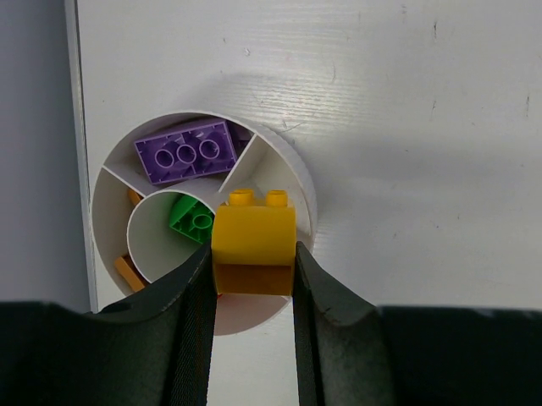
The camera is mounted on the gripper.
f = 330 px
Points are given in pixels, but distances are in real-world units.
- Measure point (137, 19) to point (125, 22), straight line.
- approximately 1.2cm
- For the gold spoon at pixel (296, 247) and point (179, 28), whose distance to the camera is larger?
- not in view
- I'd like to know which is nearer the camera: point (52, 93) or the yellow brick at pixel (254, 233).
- the yellow brick at pixel (254, 233)
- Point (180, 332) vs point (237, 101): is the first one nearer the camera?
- yes
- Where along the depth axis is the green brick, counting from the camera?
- approximately 22.3cm
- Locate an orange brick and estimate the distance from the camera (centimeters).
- (128, 272), 22.7cm
